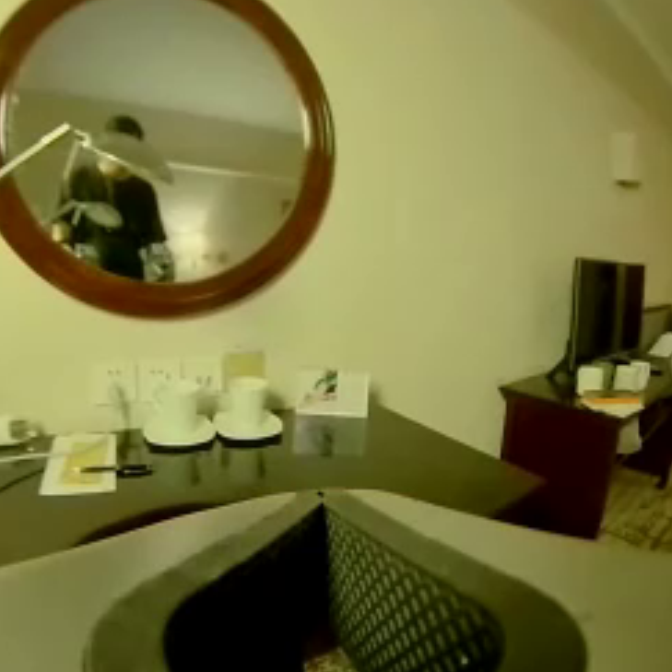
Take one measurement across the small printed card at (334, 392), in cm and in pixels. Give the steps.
True size ≈ 16.5 cm
Opposite edges: (297, 392), (366, 392)
Size in the image = 366 - 297 = 69 px
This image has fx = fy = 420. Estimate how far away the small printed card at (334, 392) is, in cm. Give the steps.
Distance = focal length * true size / size in the image = 420 * 16.5 / 69 = 100.4 cm
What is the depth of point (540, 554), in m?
0.070
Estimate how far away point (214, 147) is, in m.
0.896
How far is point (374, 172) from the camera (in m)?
1.131
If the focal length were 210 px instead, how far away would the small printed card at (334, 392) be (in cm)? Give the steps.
Distance = focal length * true size / size in the image = 210 * 16.5 / 69 = 50.2 cm
